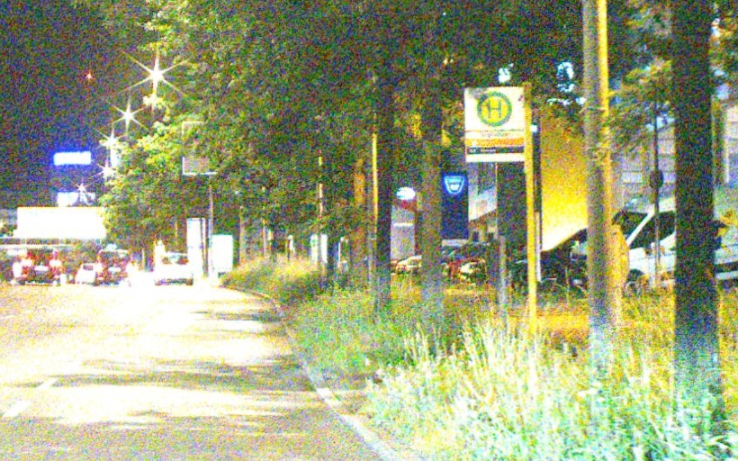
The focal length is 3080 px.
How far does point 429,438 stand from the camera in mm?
23714

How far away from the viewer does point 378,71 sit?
49871 millimetres

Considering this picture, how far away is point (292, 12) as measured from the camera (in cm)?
4261

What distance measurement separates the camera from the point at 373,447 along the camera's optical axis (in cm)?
2547

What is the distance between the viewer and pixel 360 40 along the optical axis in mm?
48339

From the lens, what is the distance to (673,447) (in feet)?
58.4

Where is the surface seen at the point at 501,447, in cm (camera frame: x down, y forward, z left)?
(138, 1987, -85)

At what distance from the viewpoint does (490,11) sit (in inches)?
1634

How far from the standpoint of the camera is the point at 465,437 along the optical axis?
21743 millimetres

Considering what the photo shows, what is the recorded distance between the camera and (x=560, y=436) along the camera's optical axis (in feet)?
61.1
